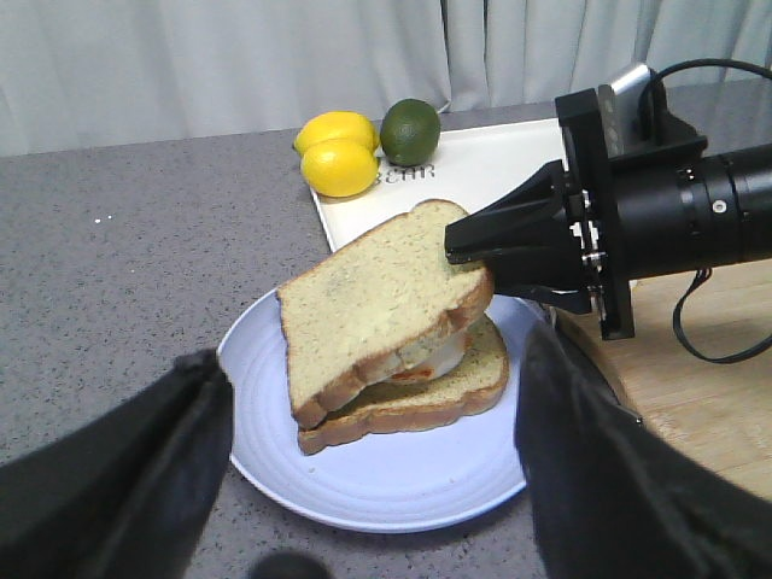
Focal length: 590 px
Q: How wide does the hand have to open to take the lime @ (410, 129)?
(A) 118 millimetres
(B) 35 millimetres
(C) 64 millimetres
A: (C) 64 millimetres
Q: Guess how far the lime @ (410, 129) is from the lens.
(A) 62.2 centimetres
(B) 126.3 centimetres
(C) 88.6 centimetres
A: (A) 62.2 centimetres
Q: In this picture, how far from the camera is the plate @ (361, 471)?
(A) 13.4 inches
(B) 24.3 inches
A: (A) 13.4 inches
